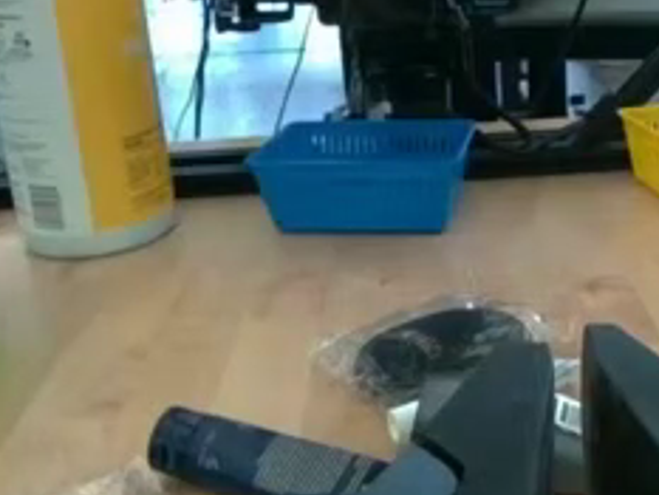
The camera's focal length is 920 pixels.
**Question:** For the point at [190, 403] and the point at [128, 287], whose distance to the camera is larger? Tell me briefly.
**Answer:** The point at [128, 287] sits farther back.

**Question:** The point at [128, 287] is how far from the point at [142, 425], in millimeters? Tell me briefly.
**Answer:** Just about 163 millimeters.

**Question:** What is the distance between the camera and the point at [253, 349], in millimeters? Tell me briefly.
**Answer:** Estimated at 506 millimeters.

**Question:** Which of the point at [241, 318] and the point at [142, 425] is at the front, depth-wise? Tell me briefly.
**Answer:** The nearer one is the point at [142, 425].

**Question:** distance from the point at [278, 442] to the point at [530, 207], in millimeters? Tell me briefly.
**Answer:** Straight line: 329 millimeters.

**Question:** Check if the point at [278, 442] is closer to camera than the point at [530, 207]. Return a boolean.
**Answer:** true

